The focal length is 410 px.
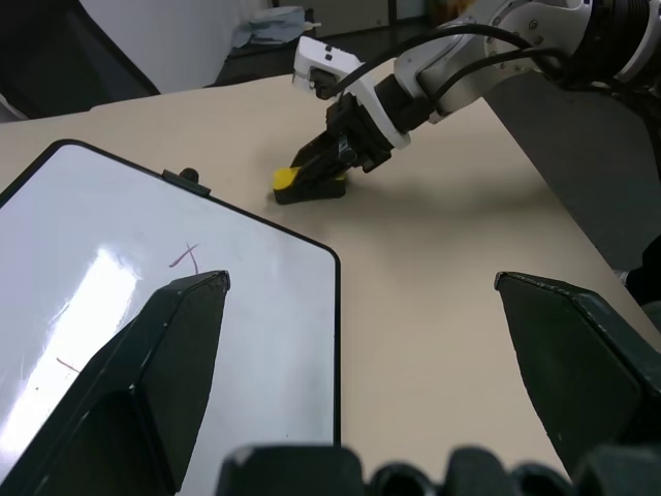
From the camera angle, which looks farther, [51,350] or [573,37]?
[573,37]

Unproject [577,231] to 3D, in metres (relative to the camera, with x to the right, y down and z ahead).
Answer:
(0.204, -0.014, 0.332)

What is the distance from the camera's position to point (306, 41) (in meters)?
0.30

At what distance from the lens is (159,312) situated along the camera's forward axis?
0.07 meters

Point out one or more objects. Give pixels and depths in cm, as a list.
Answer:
- drawings (183, 255): 24.1 cm

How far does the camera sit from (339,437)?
22.6 centimetres

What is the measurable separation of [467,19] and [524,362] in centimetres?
26.5

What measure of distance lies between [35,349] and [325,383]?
145 millimetres

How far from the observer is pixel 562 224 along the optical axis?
13.29 inches

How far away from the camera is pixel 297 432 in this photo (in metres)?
0.21

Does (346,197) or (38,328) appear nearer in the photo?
(38,328)

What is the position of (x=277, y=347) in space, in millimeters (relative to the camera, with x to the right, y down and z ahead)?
(-31, 57, 236)

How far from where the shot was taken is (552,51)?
10.73 inches

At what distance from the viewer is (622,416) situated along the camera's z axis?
2.43 inches

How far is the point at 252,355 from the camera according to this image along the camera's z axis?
22.3cm

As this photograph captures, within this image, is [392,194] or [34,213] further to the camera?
[392,194]

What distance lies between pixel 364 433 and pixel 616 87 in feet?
0.97

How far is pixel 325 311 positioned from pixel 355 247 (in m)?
0.09
